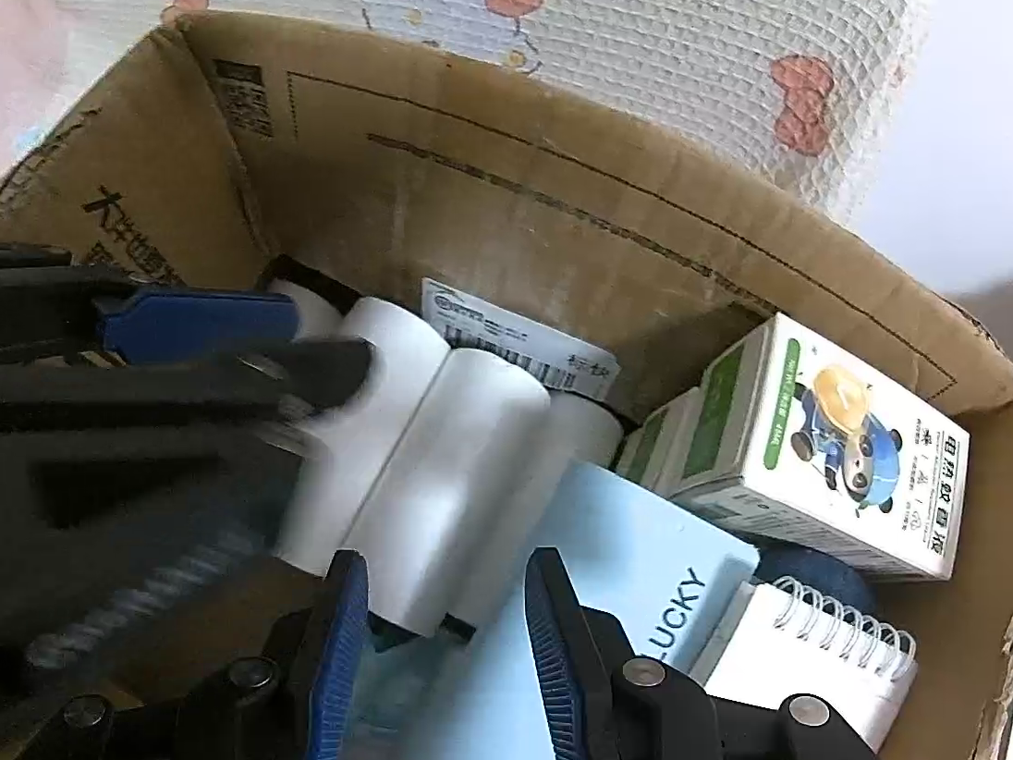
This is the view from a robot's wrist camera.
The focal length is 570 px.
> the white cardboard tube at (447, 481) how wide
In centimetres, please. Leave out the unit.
4.1
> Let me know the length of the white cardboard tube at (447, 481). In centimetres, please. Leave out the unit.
9.8
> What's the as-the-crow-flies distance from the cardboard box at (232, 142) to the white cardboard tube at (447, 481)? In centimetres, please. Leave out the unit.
14.1
